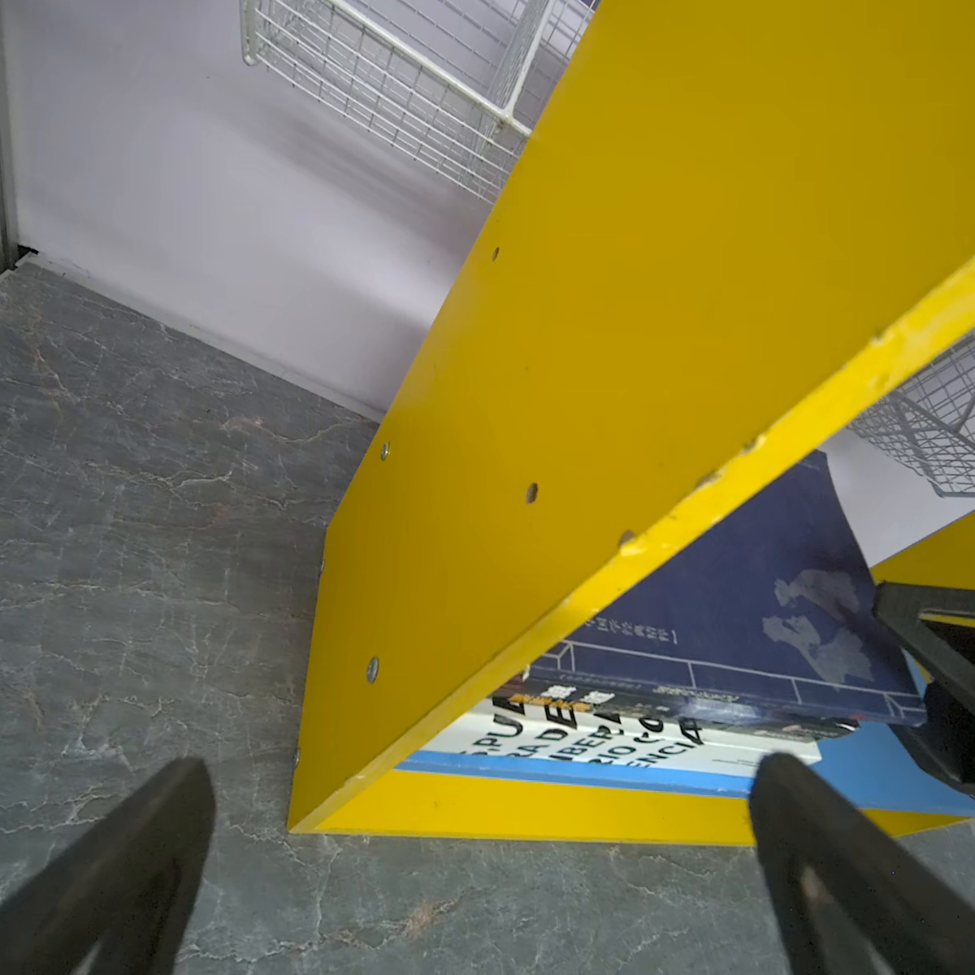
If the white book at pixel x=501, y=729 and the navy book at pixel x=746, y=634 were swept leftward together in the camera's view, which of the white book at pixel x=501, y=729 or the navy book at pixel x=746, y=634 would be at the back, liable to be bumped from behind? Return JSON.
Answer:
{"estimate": "the navy book"}
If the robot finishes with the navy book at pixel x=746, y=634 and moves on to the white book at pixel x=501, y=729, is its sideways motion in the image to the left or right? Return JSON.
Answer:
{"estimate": "left"}
